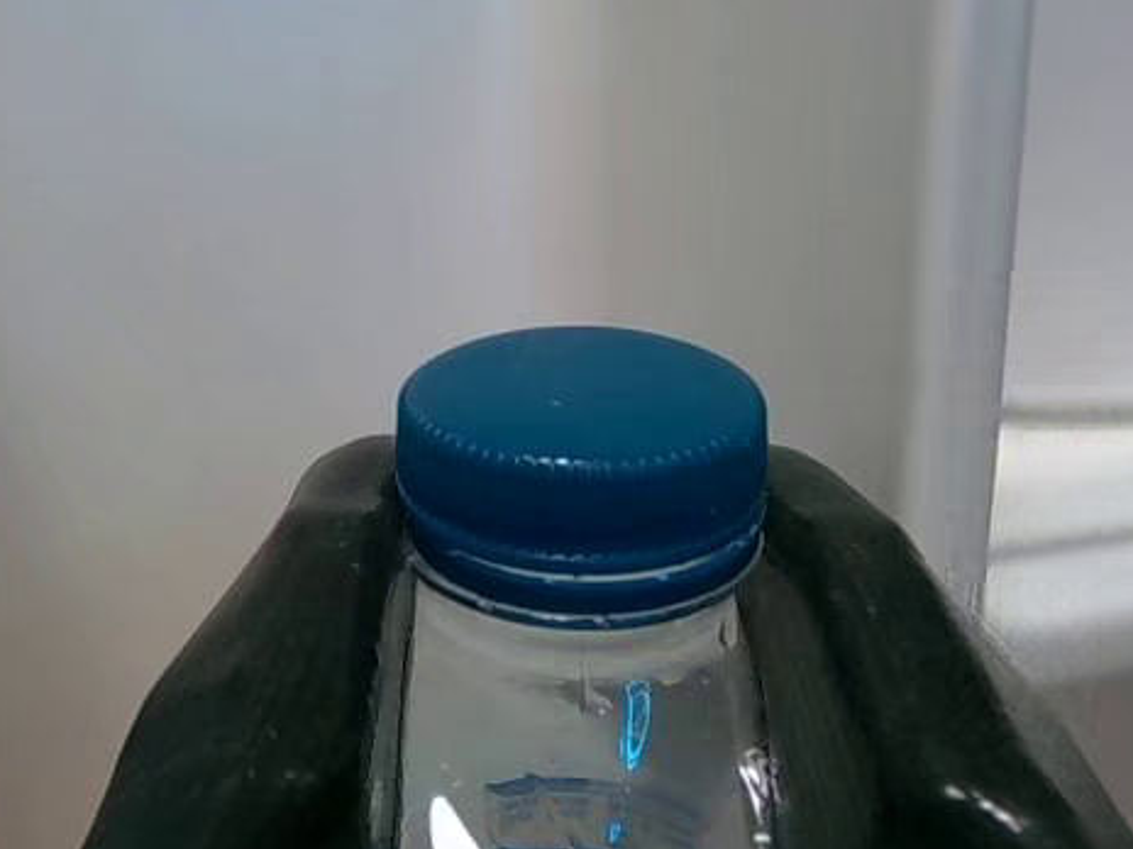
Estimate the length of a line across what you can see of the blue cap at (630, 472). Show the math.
Actual size: about 2.7 cm
Endpoints: (399, 472), (765, 472)
Size in the image = 765 - 399 = 366 px
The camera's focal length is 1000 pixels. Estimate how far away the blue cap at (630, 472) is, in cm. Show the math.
Depth = focal length * actual size / size in the image = 1000 * 2.7 / 366 = 7.4 cm
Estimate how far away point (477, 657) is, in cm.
7.5
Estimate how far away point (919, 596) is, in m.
0.067
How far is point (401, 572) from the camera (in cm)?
7.5
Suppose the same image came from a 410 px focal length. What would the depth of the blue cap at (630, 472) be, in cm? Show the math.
Depth = focal length * actual size / size in the image = 410 * 2.7 / 366 = 3.0 cm
